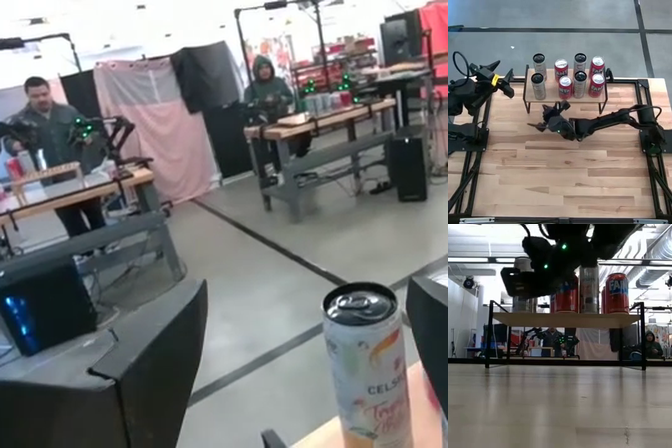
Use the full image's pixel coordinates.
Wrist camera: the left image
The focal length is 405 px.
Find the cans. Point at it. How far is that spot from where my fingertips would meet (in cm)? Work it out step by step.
Where the fingertips would meet: at (312, 297), depth ~ 11.0 cm
Cans: at (368, 361), depth ~ 27.3 cm
Forward = object depth - fingertip depth = 27.3 - 11.0 = 16.3 cm
Right of the fingertips ~ 5.4 cm
Down from the fingertips ~ 7.2 cm
Straight-line distance = sqrt(forward**2 + right**2 + down**2) = sqrt(16.3**2 + 5.4**2 + 7.2**2) = 18.6 cm
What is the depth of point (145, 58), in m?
4.803
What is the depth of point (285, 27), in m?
4.789
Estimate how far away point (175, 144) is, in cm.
515.3
